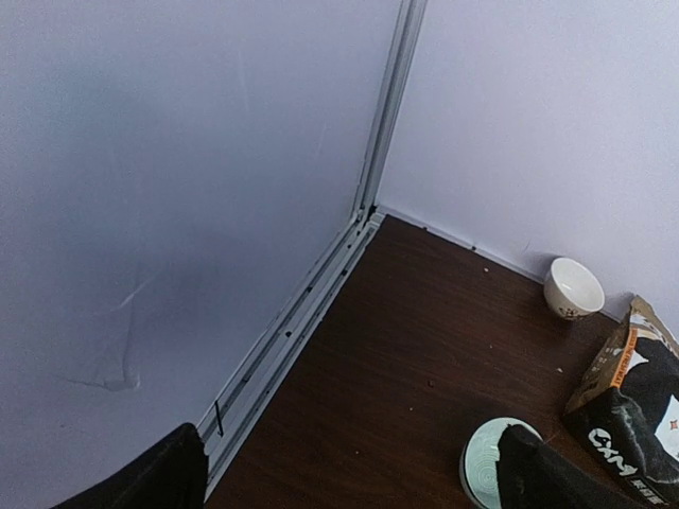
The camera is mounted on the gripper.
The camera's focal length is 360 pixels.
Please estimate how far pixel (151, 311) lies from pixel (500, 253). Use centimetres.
59.6 centimetres
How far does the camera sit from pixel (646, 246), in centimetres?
48.5 centimetres
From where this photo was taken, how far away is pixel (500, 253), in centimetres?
63.6 centimetres
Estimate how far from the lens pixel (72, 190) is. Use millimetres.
129 millimetres
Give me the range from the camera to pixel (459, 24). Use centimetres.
42.6 centimetres
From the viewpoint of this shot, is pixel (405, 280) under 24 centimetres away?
No
